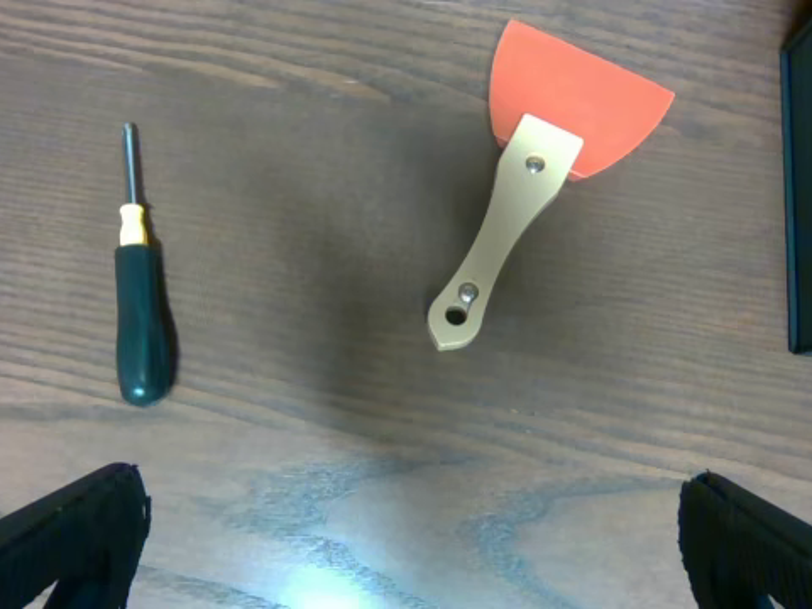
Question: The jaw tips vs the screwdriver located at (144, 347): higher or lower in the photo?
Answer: In the photo, the jaw tips appear lower than the screwdriver located at (144, 347).

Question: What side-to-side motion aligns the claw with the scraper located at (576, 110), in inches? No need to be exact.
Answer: 3 in to the right, approximately.

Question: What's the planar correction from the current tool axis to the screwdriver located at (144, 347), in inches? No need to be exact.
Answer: You'd move 5 in to the left and 2 in down.

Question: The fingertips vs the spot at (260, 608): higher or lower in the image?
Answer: The fingertips are higher in the image.

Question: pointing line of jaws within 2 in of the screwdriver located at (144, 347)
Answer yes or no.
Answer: no

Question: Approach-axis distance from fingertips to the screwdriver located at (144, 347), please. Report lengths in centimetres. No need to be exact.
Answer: Something like 14 cm.

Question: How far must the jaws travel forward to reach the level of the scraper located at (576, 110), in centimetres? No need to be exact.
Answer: Around 24 cm forward.

